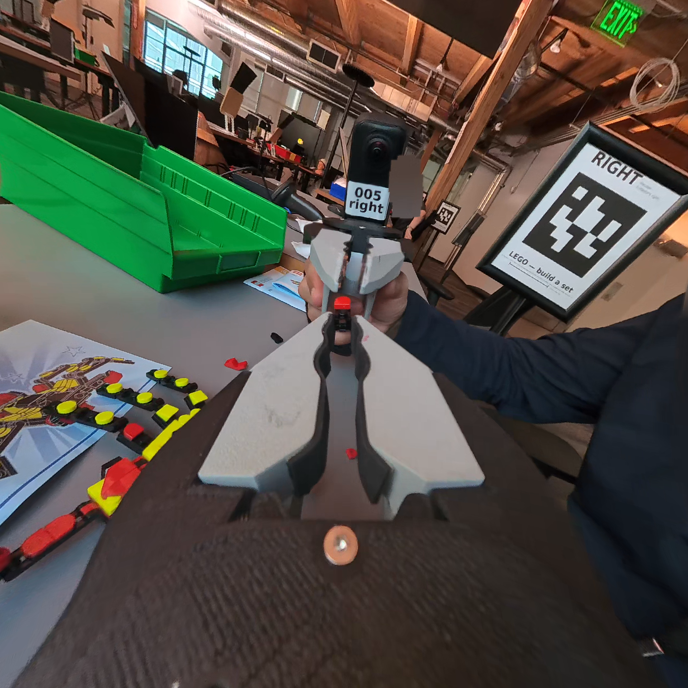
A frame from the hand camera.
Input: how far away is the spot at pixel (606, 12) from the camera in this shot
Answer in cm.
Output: 254.5 cm
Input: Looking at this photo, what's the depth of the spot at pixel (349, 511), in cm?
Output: 18.9 cm
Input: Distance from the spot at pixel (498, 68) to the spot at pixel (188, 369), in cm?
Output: 411.5 cm
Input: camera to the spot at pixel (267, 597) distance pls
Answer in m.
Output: 0.044 m
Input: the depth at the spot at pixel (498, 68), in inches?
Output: 111.8 in
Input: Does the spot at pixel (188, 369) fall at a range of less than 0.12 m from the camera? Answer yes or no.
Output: no
